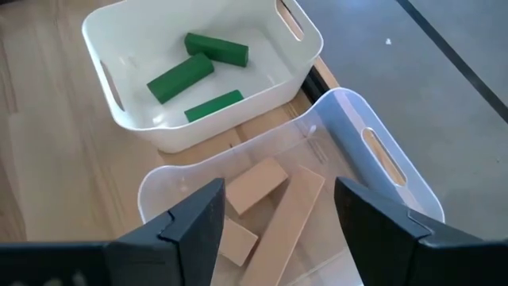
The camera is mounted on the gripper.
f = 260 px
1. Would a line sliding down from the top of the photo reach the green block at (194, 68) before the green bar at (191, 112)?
yes
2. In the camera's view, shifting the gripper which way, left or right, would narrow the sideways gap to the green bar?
left
